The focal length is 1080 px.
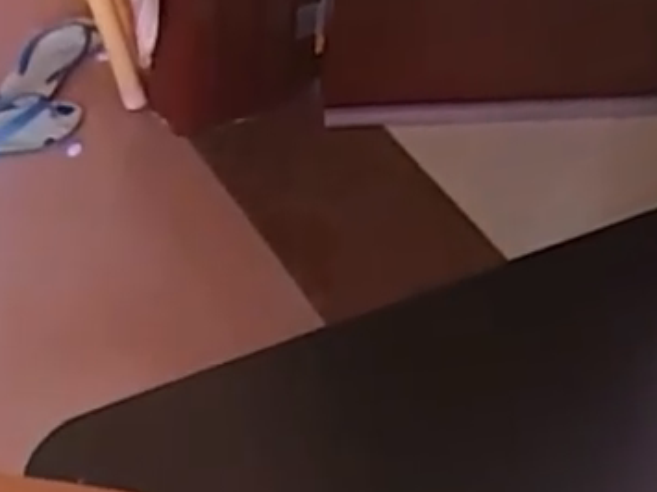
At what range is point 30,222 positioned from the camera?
161.1cm

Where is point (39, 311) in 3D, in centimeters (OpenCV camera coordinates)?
(-44.8, 10.1, 165.1)

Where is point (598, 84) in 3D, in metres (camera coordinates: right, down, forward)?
(0.434, -0.262, 1.755)

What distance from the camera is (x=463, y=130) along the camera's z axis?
1785 millimetres

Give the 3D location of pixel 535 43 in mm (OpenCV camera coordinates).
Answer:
(328, -324, 1725)

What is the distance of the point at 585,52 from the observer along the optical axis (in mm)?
1728

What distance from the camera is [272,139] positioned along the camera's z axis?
1615 millimetres

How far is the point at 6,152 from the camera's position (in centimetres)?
157.8

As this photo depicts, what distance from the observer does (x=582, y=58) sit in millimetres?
1736

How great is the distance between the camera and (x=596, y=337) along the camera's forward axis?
0.507 metres

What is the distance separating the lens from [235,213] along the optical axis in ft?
5.324

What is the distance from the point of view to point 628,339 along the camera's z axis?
50.7 centimetres

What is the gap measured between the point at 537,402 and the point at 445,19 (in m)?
1.311
